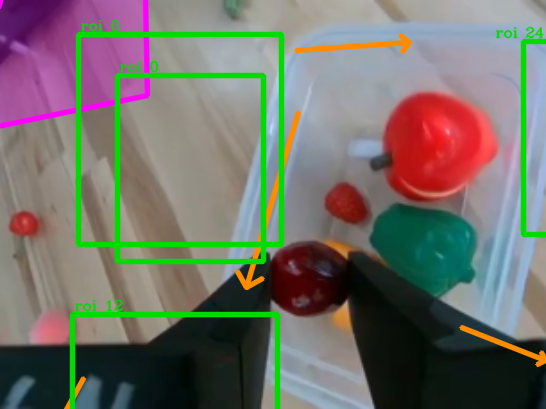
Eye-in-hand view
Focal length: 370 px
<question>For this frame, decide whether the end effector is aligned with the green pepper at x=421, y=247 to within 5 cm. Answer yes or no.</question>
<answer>No</answer>
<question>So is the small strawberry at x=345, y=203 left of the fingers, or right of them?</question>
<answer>Right</answer>
